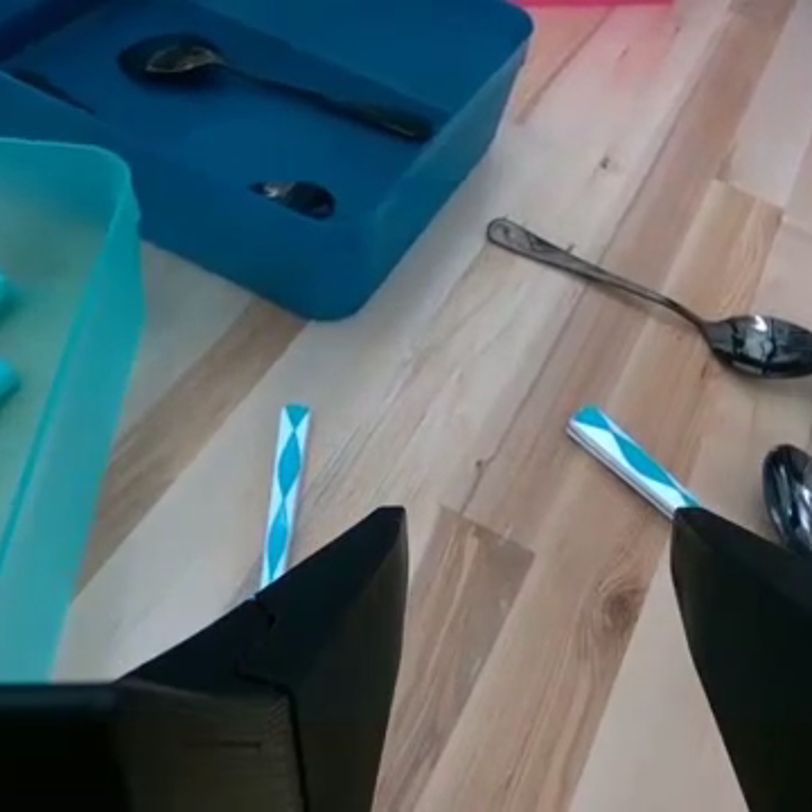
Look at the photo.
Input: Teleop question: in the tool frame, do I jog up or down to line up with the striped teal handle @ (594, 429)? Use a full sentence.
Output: For pointing at the striped teal handle @ (594, 429), the required vertical shift in gripper coordinates is down.
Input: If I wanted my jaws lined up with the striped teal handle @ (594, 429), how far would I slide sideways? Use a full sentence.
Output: The arm's lateral step to align the jaws with the striped teal handle @ (594, 429) is 0.038 m right.
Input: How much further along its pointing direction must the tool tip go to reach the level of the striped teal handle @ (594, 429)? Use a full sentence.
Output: The axial distance from the jaws to the striped teal handle @ (594, 429) is 0.183 m.
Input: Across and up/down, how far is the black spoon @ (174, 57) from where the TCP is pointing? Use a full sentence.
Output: To center the black spoon @ (174, 57) on the tool axis, the gripper moves 0.170 m left and 0.101 m up.
